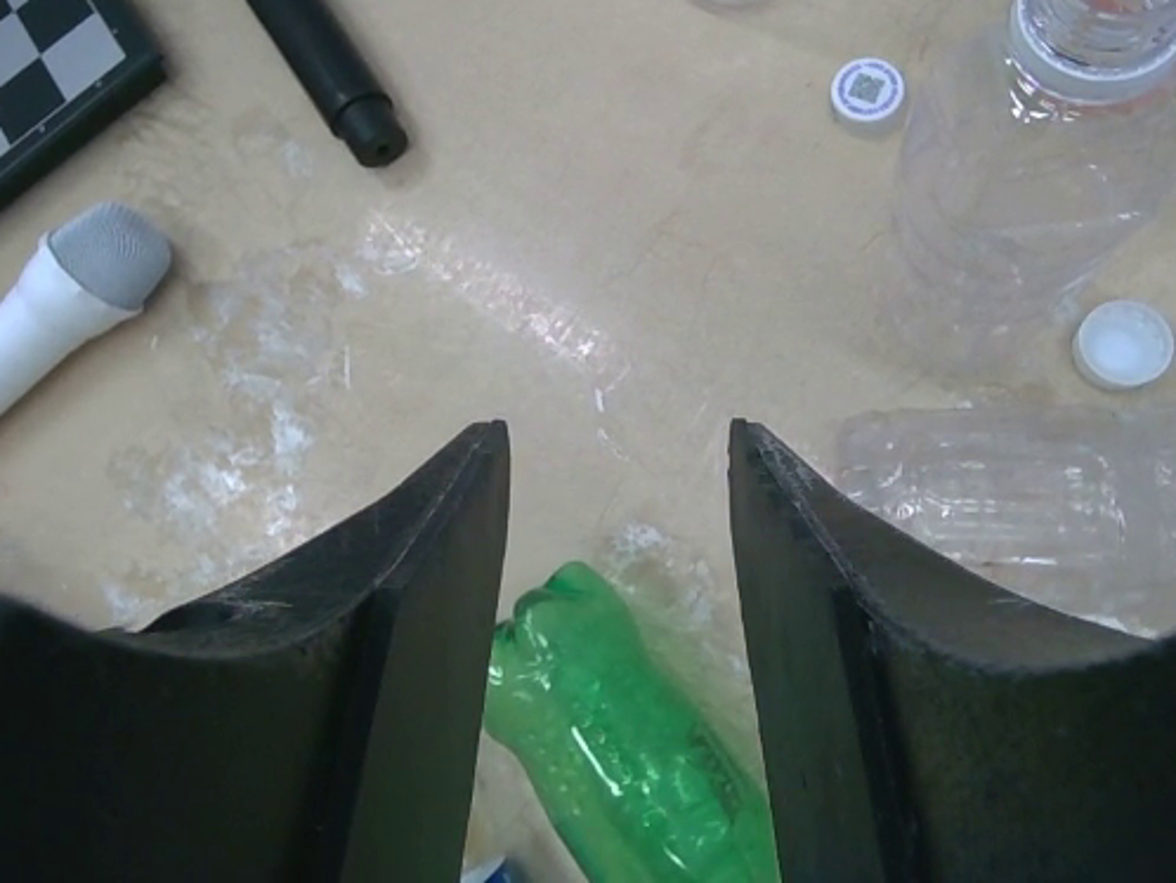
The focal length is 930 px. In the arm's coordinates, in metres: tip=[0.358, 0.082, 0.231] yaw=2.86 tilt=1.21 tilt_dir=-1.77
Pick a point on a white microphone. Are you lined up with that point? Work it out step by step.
White microphone: pixel (93, 275)
Spot straight below the gripper: (738, 555)
Error right in the picture ≈ -0.265 m
Error up in the picture ≈ 0.117 m
Picture right, in the arm's axes = (cos(yaw), sin(yaw)) = (cos(2.86), sin(2.86)) = (-0.961, 0.278)
Picture up, in the arm's axes = (-sin(yaw), cos(yaw)) = (-0.278, -0.961)
Move = error right × picture right + error up × picture up = -0.265 × (-0.961, 0.278) + 0.117 × (-0.278, -0.961) = (0.222, -0.186) m
Target = tip + move = (0.358, 0.082) + (0.222, -0.186) = (0.580, -0.104) m
Distance to move = √(0.222² + (-0.186)²) = 0.290 m
Lined up (within 0.02 m)? 0.290 ≥ 0.02, so no
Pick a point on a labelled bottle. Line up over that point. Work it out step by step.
Labelled bottle: pixel (1054, 133)
Spot straight below the gripper: (738, 555)
Error right in the picture ≈ 0.084 m
Error up in the picture ≈ 0.069 m
Picture right, in the arm's axes = (cos(yaw), sin(yaw)) = (cos(2.86), sin(2.86)) = (-0.961, 0.278)
Picture up, in the arm's axes = (-sin(yaw), cos(yaw)) = (-0.278, -0.961)
Move = error right × picture right + error up × picture up = 0.084 × (-0.961, 0.278) + 0.069 × (-0.278, -0.961) = (-0.100, -0.043) m
Target = tip + move = (0.358, 0.082) + (-0.100, -0.043) = (0.258, 0.039) m
Distance to move = √((-0.100)² + (-0.043)²) = 0.109 m
Lined up to begin with (within 0.02 m)? 0.109 ≥ 0.02, so no
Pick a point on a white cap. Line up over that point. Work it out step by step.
White cap: pixel (1127, 345)
Spot straight below the gripper: (738, 555)
Error right in the picture ≈ 0.143 m
Error up in the picture ≈ 0.070 m
Picture right, in the arm's axes = (cos(yaw), sin(yaw)) = (cos(2.86), sin(2.86)) = (-0.961, 0.278)
Picture up, in the arm's axes = (-sin(yaw), cos(yaw)) = (-0.278, -0.961)
Move = error right × picture right + error up × picture up = 0.143 × (-0.961, 0.278) + 0.070 × (-0.278, -0.961) = (-0.157, -0.028) m
Target = tip + move = (0.358, 0.082) + (-0.157, -0.028) = (0.201, 0.054) m
Distance to move = √((-0.157)² + (-0.028)²) = 0.159 m
Lined up to begin with (within 0.02 m)? 0.159 ≥ 0.02, so no
